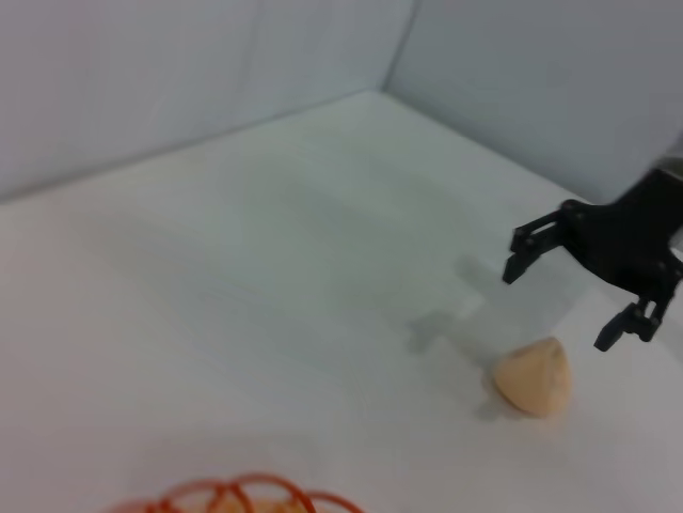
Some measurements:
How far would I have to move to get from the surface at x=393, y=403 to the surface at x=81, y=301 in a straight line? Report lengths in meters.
0.21
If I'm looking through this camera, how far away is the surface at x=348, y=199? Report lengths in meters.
0.63
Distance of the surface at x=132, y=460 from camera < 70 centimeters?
yes
